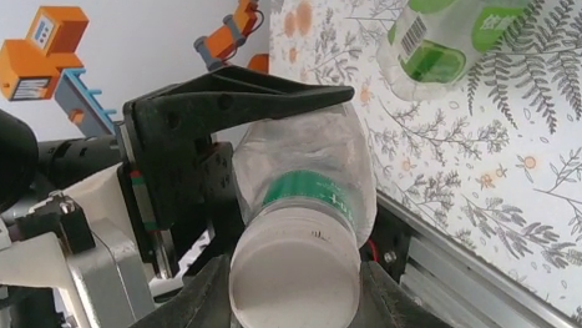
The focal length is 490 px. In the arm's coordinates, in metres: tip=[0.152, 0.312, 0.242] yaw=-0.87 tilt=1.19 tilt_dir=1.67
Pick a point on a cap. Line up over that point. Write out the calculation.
Cap: at (293, 292)
Where the gripper would land: right of the picture
Gap right in the picture ≈ 0.010 m (measured in the arm's xy plane; from this camera angle, the point appears left of the landing spot)
Gap up in the picture ≈ -0.002 m
Picture right, in the arm's axes = (cos(yaw), sin(yaw)) = (cos(-0.87), sin(-0.87)) = (0.645, -0.764)
Picture up, in the arm's axes = (-sin(yaw), cos(yaw)) = (0.764, 0.645)
Move = gap right · picture right + gap up · picture up = 0.010 · (0.645, -0.764) + (-0.002) · (0.764, 0.645) = (0.005, -0.009) m
New position = tip + move = (0.152, 0.312) + (0.005, -0.009) = (0.157, 0.303) m
Length of the move = √(0.005² + (-0.009)²) = 0.010 m
Lined up before moving (within 0.02 m)? 0.010 < 0.02, so yes
